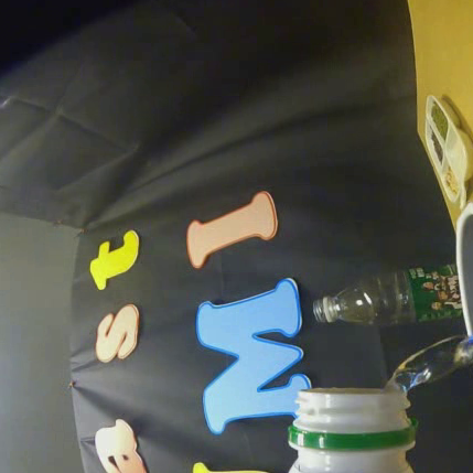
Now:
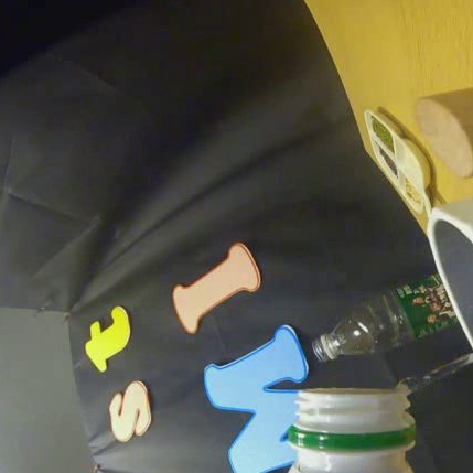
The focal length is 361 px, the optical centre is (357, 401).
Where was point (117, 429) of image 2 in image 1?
[100, 349]
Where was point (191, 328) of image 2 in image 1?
[197, 263]
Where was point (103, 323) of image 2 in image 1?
[113, 244]
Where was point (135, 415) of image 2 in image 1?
[121, 337]
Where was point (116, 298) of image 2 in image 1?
[132, 222]
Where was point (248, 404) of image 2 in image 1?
[234, 347]
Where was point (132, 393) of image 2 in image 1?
[124, 315]
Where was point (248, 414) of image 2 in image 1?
[232, 357]
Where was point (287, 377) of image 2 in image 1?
[279, 329]
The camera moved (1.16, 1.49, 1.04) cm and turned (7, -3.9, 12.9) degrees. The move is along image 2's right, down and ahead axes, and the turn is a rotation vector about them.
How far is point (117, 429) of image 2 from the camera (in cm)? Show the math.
In image 1: (100, 349)
Lens distortion: too large to triangulate
Estimated depth ≈ 96.3 cm
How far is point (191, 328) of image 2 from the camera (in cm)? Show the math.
In image 1: (197, 263)
Lens distortion: too large to triangulate
Estimated depth ≈ 85.1 cm
